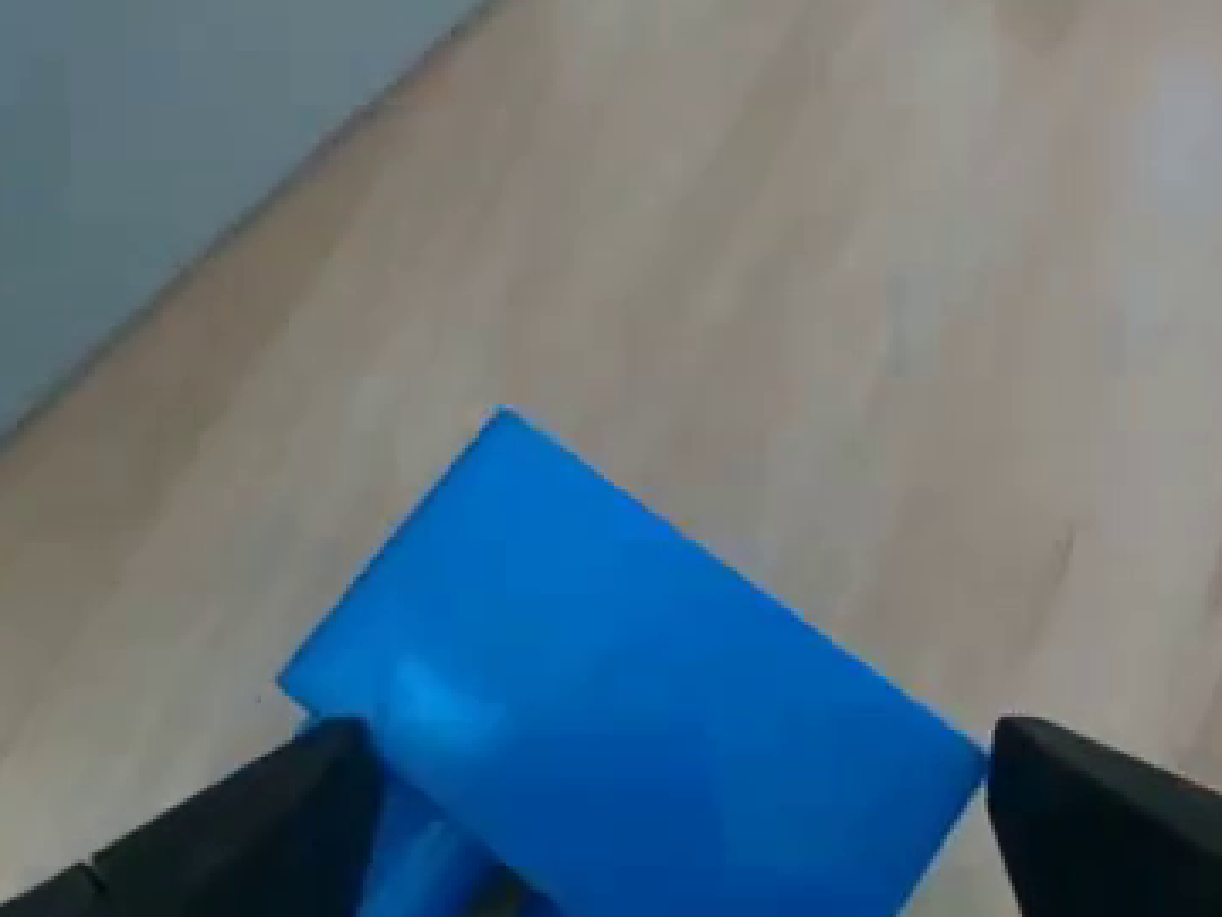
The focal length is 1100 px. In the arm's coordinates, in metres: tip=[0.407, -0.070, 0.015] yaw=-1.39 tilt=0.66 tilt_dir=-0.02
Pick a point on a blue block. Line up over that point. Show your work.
Blue block: at (629, 789)
Where the gripper would land: (670, 758)
Offset right in the image ≈ -0.004 m
Offset up in the image ≈ -0.003 m
Image right, in the arm's axes = (cos(yaw), sin(yaw)) = (cos(-1.39), sin(-1.39)) = (0.180, -0.984)
Image up, in the arm's axes = (-sin(yaw), cos(yaw)) = (0.984, 0.180)
Move = offset right × image right + offset up × image up = -0.004 × (0.180, -0.984) + (-0.003) × (0.984, 0.180) = (-0.004, 0.003) m
New position = tip + move = (0.407, -0.070) + (-0.004, 0.003) = (0.403, -0.067) m
Distance to move = √((-0.004)² + 0.003²) = 0.005 m
Lined up before moving (within 0.02 m)? 0.005 < 0.02, so yes
